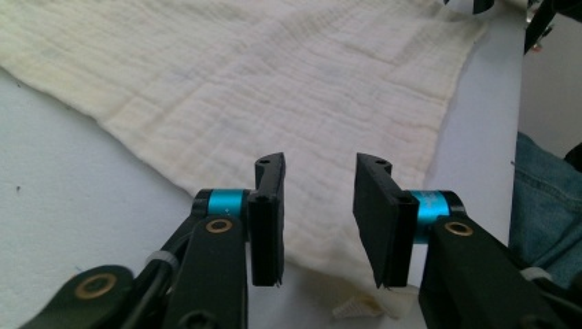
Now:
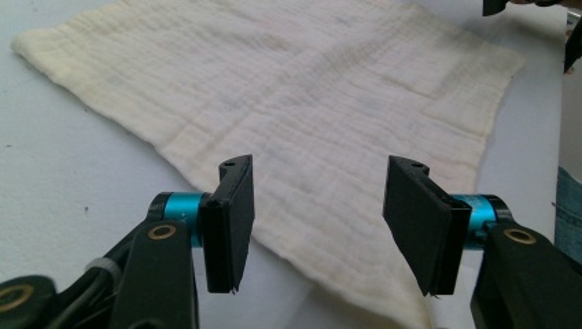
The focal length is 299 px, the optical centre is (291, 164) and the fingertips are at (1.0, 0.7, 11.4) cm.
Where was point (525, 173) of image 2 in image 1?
[485, 134]
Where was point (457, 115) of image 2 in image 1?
[420, 80]
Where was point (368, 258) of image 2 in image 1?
[325, 221]
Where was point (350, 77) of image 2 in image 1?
[310, 45]
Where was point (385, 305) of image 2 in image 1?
[343, 266]
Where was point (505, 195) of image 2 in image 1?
[466, 156]
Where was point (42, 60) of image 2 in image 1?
out of view
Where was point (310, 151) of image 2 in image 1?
[267, 119]
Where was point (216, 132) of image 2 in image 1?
[165, 103]
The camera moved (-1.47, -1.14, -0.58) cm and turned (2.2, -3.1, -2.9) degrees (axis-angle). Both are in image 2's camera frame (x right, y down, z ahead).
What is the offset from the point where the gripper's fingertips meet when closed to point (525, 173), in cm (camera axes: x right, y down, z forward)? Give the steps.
Same point in image 1: (485, 134)
Lens distortion: small
Corrected for the turn = (485, 134) rotated by (-2.2, 3.1, 2.9) degrees = (509, 155)
Shift in y = 155 - 173 = -18 px
Pixels from centre = 155 - 164 = -9 px
Depth = (focal length · move down - pixels from centre · move ahead) / shift = (299 · (-1.14) - (-9) · (-0.58)) / (-18) = (-340.86 - 5.22) / (-18) = -346.08 / (-18) = 19.2 cm
Right of the camera ≈ 15.2 cm
Down from the camera ≈ 0.6 cm
Offset = (right, down, depth) - fingertips = (15.2, 0.6, 19.2) - (1.0, 0.7, 11.4) = (14.2, -0.1, 7.8) cm
Is that point where the fingertips would close? no
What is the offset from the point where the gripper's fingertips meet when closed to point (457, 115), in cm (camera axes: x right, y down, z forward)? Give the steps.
Same point in image 1: (420, 80)
Lens distortion: small
Corrected for the turn = (420, 80) rotated by (-2.2, 3.1, 2.9) degrees = (442, 97)
Shift in y = 97 - 115 = -18 px
Pixels from centre = 97 - 164 = -67 px
Depth = (focal length · move down - pixels from centre · move ahead) / shift = (299 · (-1.14) - (-67) · (-0.58)) / (-18) = (-340.86 - 38.86) / (-18) = -379.72 / (-18) = 21.1 cm
Right of the camera = (x - centre x) · depth / focal length = (457 - 291) · 21.1 / 299 = 11.7 cm
Down from the camera = (y - centre y) · depth / focal length = (115 - 164) · 21.1 / 299 = -3.5 cm
Offset = (right, down, depth) - fingertips = (11.7, -3.5, 21.1) - (1.0, 0.7, 11.4) = (10.7, -4.2, 9.7) cm
Is that point where the fingertips would close? no
